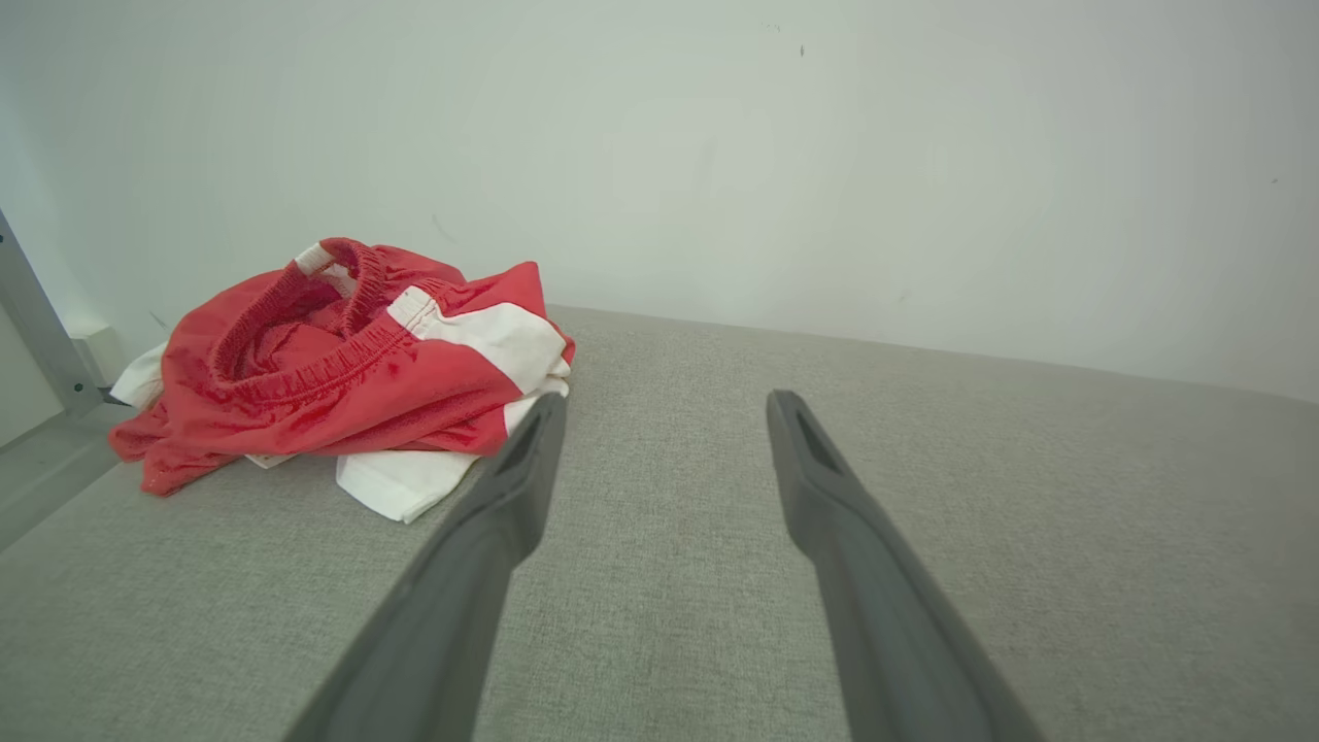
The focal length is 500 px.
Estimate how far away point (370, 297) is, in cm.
29.6
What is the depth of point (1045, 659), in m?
0.22
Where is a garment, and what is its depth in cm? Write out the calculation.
Pixel: (351, 361)
Edges: (159, 378), (558, 326)
Span in pixels = sqrt((558 - 159)^2 + (378 - 326)^2) = 402 px
Real span: about 20.9 cm
Distance = focal length * real span / span in pixels = 500 * 20.9 / 402 = 26.0 cm
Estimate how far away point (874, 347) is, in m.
0.47
